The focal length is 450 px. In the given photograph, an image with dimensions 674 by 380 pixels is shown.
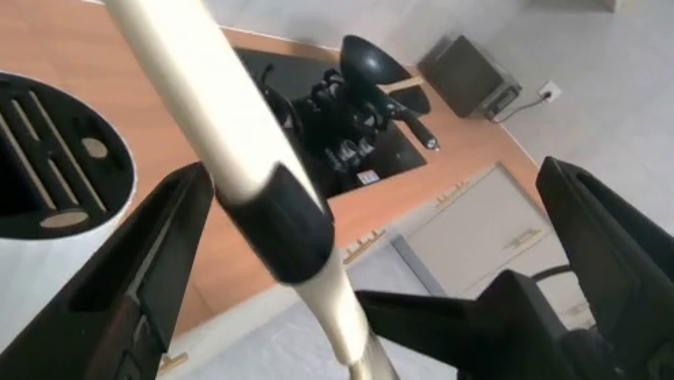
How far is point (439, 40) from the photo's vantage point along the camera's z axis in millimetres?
1798

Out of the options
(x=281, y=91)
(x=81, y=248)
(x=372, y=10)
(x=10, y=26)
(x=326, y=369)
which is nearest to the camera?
(x=81, y=248)

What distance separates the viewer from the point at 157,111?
69.2 centimetres

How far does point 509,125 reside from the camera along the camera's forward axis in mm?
2012

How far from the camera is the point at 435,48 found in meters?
1.843

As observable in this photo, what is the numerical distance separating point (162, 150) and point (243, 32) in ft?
1.812

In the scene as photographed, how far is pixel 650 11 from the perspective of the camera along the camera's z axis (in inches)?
72.14

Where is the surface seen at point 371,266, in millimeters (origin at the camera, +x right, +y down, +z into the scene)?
(150, 336, 1950)

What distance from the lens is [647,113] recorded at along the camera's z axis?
1912 millimetres

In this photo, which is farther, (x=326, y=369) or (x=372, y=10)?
(x=326, y=369)

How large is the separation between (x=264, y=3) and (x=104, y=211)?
0.915 m

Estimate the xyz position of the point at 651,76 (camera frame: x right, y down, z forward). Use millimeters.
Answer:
(1362, -490, 1877)

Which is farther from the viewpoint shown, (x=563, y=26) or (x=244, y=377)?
(x=563, y=26)

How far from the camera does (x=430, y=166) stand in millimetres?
1261

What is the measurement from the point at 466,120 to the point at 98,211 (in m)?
1.669

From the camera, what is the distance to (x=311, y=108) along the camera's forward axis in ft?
3.403

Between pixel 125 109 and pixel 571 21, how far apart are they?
1906 mm

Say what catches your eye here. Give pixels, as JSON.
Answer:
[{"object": "handle", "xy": [176, 59]}]
